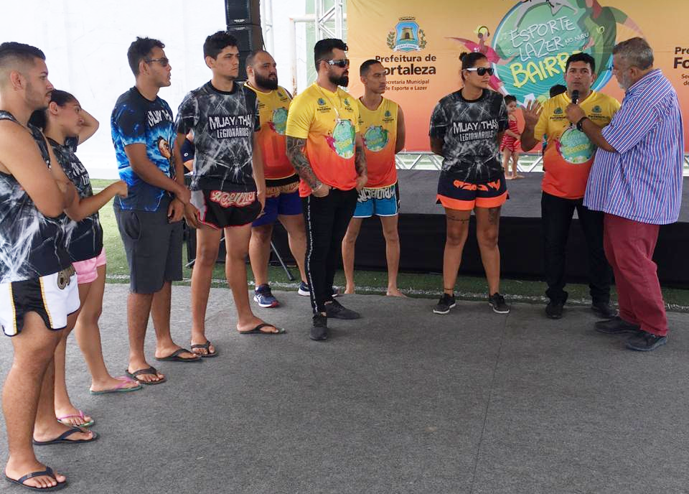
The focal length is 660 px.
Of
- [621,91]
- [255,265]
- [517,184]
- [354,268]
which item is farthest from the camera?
[621,91]

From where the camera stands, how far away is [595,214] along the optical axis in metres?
3.87

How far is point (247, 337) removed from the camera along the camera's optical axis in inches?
151

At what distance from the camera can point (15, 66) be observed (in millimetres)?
2109

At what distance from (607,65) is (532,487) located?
7.42 meters

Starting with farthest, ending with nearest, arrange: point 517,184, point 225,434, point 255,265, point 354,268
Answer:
point 517,184, point 354,268, point 255,265, point 225,434

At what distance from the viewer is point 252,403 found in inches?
117

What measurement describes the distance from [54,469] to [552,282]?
290 centimetres

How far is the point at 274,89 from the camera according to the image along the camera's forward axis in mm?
4324

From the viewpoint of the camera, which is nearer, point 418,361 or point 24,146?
point 24,146

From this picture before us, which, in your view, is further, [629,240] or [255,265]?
[255,265]

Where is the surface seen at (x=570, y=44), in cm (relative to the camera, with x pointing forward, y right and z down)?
(853, 292, -262)

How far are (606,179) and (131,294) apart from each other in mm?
2538

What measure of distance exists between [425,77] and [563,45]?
184 centimetres

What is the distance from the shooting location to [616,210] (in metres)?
3.50

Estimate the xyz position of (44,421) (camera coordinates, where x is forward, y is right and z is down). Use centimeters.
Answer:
(263, -119, 69)

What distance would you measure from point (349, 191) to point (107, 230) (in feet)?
13.5

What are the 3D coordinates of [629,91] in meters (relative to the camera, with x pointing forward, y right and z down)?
(3.45, 1.49, -0.81)

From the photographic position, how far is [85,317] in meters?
2.99

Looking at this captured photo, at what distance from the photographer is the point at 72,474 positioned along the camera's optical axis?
2.42 metres

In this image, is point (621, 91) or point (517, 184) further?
point (621, 91)

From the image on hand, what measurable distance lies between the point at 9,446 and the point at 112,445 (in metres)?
0.39

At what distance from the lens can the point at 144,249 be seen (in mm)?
3111
